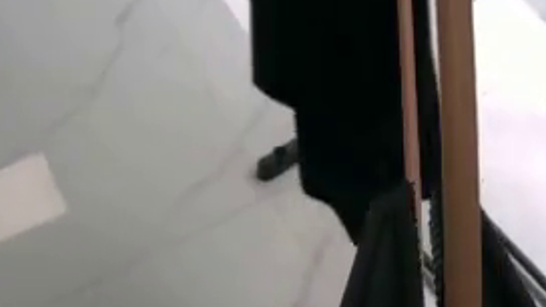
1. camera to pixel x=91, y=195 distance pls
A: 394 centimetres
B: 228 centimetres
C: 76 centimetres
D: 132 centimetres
D
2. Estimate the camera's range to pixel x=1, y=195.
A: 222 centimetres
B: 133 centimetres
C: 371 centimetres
B
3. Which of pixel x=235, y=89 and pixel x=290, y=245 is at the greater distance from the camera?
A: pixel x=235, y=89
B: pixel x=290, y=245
A
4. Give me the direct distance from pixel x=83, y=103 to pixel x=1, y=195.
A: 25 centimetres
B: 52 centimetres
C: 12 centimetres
A
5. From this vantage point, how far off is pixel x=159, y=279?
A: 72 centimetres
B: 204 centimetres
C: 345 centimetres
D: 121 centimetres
D
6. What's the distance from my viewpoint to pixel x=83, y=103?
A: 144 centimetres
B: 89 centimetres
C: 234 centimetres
A
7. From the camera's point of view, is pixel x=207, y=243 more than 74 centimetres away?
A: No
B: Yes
B
